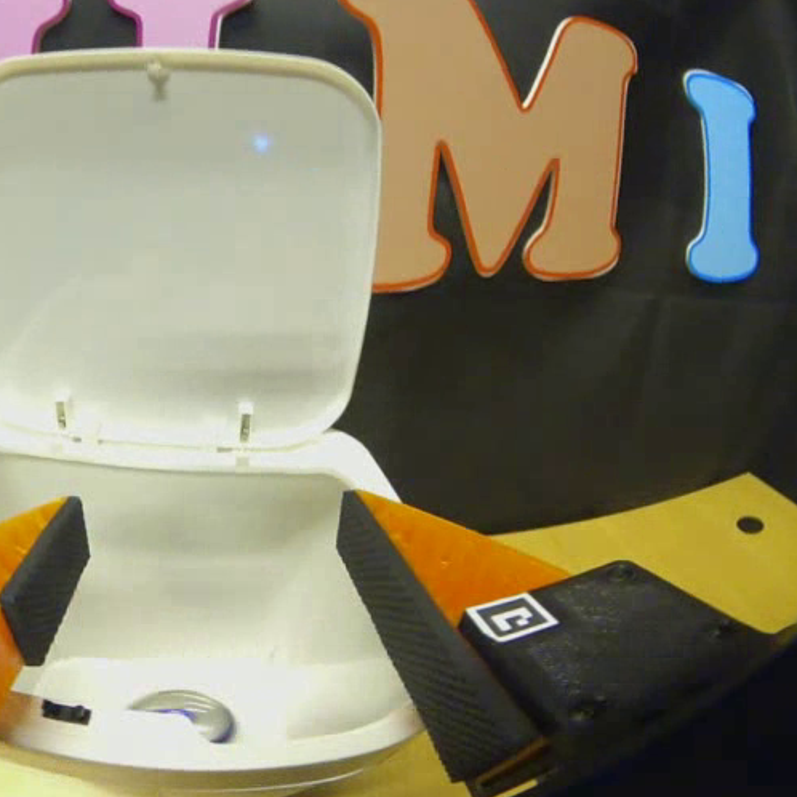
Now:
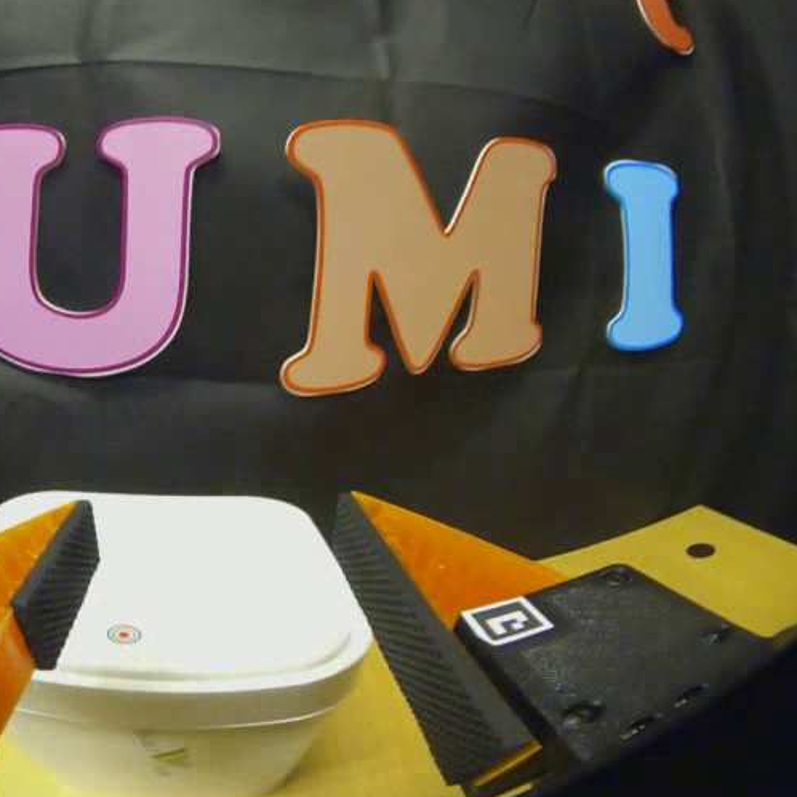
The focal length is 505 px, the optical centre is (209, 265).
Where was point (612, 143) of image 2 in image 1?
[688, 54]
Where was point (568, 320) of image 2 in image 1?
[648, 236]
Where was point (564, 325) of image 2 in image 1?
[642, 241]
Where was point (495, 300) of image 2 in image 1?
[574, 197]
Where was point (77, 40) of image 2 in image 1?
out of view
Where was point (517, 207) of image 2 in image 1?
[598, 94]
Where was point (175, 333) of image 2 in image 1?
hidden
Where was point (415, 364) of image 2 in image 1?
[484, 263]
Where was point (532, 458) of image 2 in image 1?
[601, 396]
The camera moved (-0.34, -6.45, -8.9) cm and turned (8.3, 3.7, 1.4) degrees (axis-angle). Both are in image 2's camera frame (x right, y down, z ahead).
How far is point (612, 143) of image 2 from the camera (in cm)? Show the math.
Match in image 1: (688, 54)
Lens distortion: too large to triangulate
Estimated depth ≈ 47.4 cm
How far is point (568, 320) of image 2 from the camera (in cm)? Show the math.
Match in image 1: (648, 236)
Lens distortion: too large to triangulate
Estimated depth ≈ 49.1 cm
